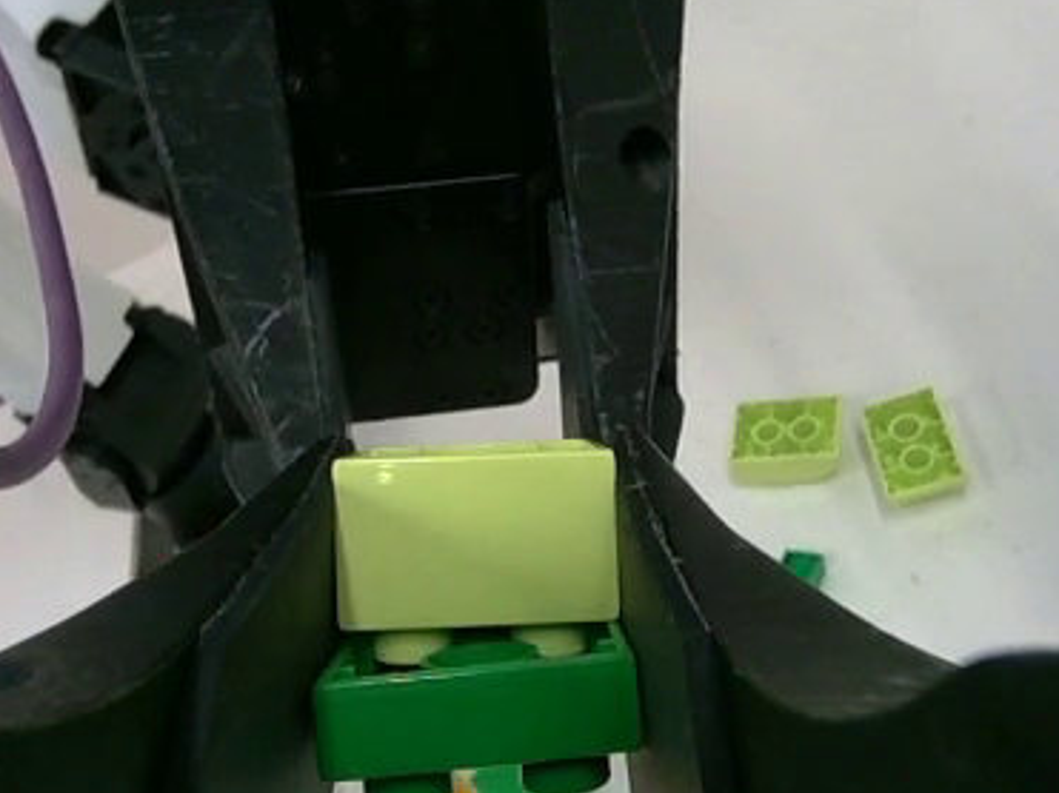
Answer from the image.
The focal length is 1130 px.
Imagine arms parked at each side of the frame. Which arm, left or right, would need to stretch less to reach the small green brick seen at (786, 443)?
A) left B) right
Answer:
B
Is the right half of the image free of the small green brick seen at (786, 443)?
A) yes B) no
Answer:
B
